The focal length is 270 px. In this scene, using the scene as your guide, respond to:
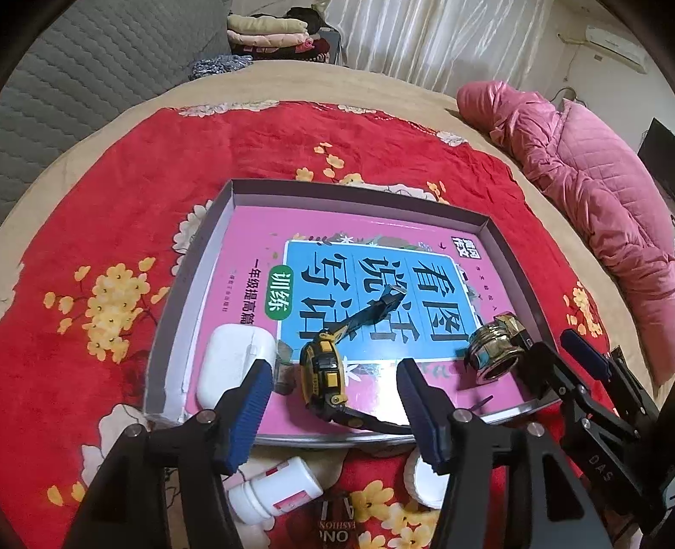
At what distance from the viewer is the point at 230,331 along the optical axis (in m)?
0.148

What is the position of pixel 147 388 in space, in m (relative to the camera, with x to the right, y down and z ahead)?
(-0.103, 0.059, 0.105)

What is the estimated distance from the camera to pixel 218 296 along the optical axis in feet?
0.608

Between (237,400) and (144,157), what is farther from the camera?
(144,157)

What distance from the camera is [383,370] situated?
169 mm

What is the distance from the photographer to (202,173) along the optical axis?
0.912 feet

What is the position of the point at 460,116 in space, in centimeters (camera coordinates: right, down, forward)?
(51.7, -68.5, 88.9)

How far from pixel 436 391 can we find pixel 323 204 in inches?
8.70

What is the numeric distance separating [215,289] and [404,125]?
1.716ft

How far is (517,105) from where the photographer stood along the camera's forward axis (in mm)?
589

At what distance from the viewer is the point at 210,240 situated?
0.675ft

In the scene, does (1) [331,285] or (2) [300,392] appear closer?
(2) [300,392]

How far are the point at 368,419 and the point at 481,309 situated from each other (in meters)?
0.164

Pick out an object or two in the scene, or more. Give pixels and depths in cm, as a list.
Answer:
- watch (324,376): 12.0 cm
- white bottle (275,496): 9.3 cm
- tray (167,339): 13.7 cm

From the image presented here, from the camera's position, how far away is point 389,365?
0.563ft

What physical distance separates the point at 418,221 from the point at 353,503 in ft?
0.901

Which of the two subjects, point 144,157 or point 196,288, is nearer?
point 196,288

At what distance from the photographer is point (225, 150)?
32.4 centimetres
